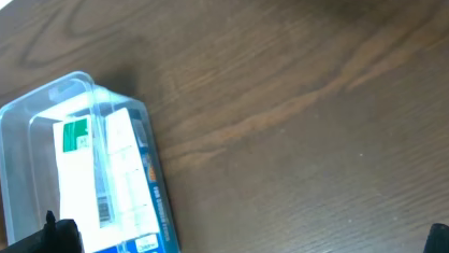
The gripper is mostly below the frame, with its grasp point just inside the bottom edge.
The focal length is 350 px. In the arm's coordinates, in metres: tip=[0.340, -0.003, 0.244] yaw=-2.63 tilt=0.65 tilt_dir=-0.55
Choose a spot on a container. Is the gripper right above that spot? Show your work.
Container: at (69, 98)
Where the gripper would land: (345, 191)
Error right in the picture ≈ -0.279 m
Error up in the picture ≈ 0.093 m
Picture right, in the arm's axes = (cos(yaw), sin(yaw)) = (cos(-2.63), sin(-2.63)) = (-0.872, -0.490)
Picture up, in the arm's axes = (-sin(yaw), cos(yaw)) = (0.490, -0.872)
Move = error right · picture right + error up · picture up = -0.279 · (-0.872, -0.490) + 0.093 · (0.490, -0.872) = (0.289, 0.056) m
Goal = tip + move = (0.340, -0.003) + (0.289, 0.056) = (0.629, 0.053) m
Length of the move = √(0.289² + 0.056²) = 0.294 m
Lined up (within 0.02 m)? 0.294 ≥ 0.02, so no
